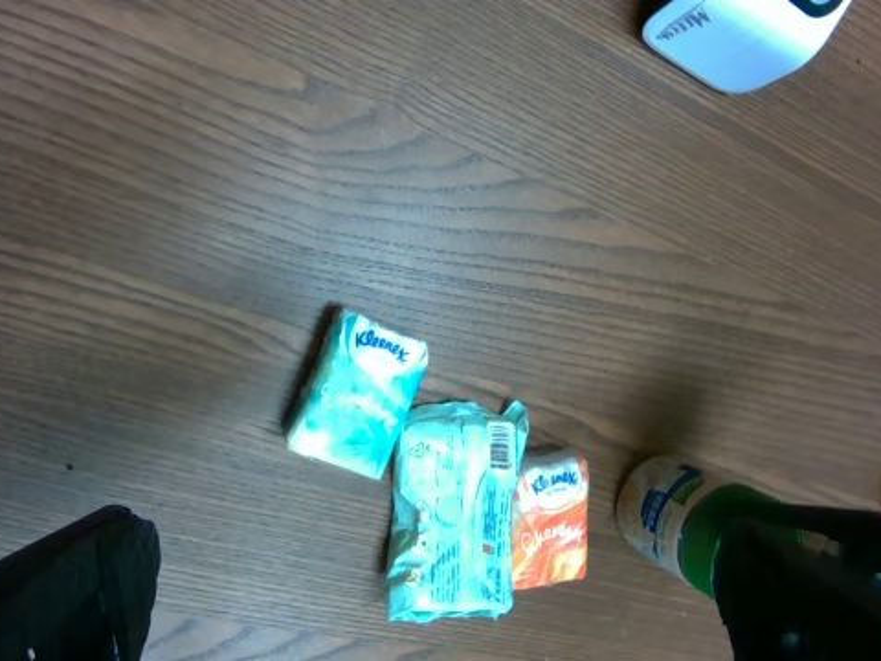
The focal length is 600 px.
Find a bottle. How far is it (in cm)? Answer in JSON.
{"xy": [678, 504], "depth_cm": 33.0}
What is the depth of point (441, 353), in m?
0.340
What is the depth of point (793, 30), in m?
0.321
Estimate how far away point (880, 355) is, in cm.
46.2
